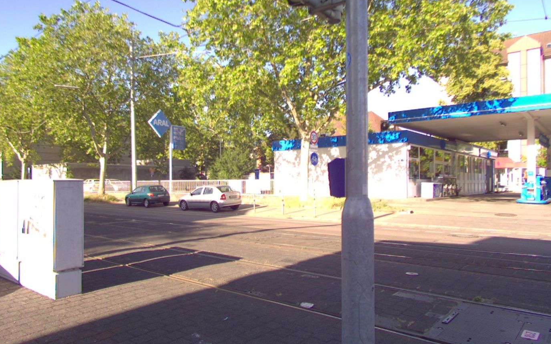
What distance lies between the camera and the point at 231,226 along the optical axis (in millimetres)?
12277

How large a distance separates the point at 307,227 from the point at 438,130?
1789 cm

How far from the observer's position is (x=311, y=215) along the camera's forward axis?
18299 mm

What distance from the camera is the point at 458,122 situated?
24.0 metres

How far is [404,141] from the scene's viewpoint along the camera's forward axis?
2320 centimetres

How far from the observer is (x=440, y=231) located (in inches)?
492

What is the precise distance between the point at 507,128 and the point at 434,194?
7.33 metres

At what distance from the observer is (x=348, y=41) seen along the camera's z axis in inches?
75.3

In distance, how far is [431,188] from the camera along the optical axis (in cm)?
2402

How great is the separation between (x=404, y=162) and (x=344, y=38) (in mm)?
22489

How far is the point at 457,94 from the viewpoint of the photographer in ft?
170

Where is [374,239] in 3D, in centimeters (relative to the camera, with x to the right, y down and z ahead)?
(231, 154, 955)

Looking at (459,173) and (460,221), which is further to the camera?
(459,173)

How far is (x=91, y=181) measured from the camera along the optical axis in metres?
40.0

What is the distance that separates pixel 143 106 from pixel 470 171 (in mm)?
27481

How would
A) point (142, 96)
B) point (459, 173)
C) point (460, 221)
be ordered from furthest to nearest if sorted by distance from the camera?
point (142, 96) → point (459, 173) → point (460, 221)

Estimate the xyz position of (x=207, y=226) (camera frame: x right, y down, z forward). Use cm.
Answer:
(-210, 165, 1221)

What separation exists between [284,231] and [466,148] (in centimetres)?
2741

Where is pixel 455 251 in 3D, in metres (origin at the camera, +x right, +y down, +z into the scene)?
(3.44, 1.47, 7.87)

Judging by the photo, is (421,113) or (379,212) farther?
(421,113)

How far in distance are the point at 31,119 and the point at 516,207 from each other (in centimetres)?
3616

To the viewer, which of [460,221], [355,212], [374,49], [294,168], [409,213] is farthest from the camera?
[294,168]
